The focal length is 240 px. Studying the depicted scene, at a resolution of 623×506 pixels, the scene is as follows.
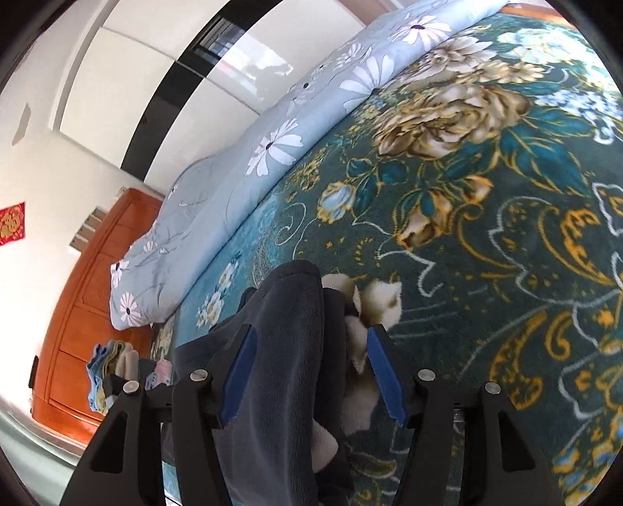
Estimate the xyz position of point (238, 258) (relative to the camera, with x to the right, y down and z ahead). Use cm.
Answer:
(-15.7, -2.0, 50.7)

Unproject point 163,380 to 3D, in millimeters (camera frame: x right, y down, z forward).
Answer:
(-436, 334, 555)

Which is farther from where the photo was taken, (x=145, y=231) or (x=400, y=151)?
(x=145, y=231)

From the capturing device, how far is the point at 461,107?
200 millimetres

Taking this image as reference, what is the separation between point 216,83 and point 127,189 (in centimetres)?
105.0

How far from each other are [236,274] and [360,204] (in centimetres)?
31.3

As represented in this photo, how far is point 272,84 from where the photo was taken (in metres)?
1.281

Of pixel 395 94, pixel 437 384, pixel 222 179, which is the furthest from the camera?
pixel 222 179

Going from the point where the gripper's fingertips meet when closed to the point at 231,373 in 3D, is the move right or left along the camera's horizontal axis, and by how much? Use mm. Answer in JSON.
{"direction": "left", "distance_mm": 30}

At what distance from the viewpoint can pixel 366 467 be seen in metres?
0.128

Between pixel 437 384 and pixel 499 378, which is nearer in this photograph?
pixel 437 384

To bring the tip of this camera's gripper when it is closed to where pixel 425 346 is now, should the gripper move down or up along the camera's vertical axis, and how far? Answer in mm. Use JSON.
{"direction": "down", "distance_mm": 19}

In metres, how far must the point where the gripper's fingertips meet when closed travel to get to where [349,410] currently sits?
0.093

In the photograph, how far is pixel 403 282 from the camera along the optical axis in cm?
18.6

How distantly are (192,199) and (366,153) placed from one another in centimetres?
110.1

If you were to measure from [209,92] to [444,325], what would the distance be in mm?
1868

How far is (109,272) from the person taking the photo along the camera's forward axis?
1.017 m

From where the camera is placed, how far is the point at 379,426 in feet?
0.465

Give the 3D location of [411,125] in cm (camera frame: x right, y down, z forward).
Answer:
(13.6, -19.2, 25.9)

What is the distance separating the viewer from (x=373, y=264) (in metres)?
0.220

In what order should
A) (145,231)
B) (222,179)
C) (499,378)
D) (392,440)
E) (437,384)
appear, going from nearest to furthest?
(437,384), (499,378), (392,440), (222,179), (145,231)

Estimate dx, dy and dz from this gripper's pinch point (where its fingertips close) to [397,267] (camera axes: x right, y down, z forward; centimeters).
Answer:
(7.4, -3.7, 6.8)

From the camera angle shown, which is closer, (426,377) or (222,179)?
(426,377)

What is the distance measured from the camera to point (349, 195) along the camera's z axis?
29.6cm

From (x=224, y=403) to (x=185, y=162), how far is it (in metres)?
2.039

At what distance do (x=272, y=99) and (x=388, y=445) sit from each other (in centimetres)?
183.7

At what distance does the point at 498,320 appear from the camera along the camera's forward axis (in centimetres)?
11.4
